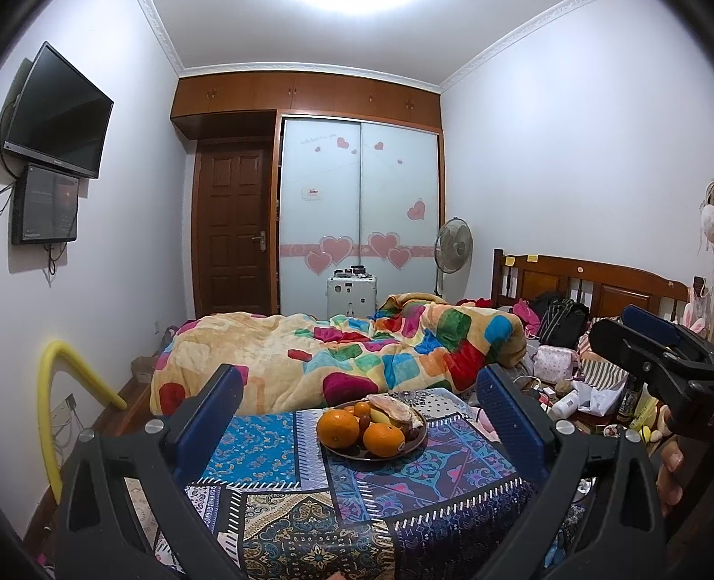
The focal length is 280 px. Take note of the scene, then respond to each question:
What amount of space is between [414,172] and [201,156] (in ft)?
7.258

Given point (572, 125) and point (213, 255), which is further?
point (213, 255)

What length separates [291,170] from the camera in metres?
2.171

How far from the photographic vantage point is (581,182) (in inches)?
42.46

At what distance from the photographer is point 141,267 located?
163.8 centimetres

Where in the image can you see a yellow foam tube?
[44, 403]

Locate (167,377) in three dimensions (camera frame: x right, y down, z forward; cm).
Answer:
(-58.3, 27.1, 69.8)

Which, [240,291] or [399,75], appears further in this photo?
[240,291]

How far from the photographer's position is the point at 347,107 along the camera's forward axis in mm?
2135

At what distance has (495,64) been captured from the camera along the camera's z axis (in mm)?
1471

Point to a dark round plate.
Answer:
(355,452)

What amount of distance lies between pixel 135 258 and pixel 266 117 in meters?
1.628

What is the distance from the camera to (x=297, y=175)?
2190 mm

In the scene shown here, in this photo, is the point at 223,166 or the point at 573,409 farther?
the point at 223,166

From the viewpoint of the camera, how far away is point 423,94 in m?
2.272

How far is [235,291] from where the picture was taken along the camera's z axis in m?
2.748

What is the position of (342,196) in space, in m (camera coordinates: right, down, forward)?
(-0.122, -0.788, 2.308)

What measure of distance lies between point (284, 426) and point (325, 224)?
2.000 meters

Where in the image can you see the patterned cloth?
(290, 505)

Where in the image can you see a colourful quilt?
[340,353]

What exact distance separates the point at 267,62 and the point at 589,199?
2673 mm
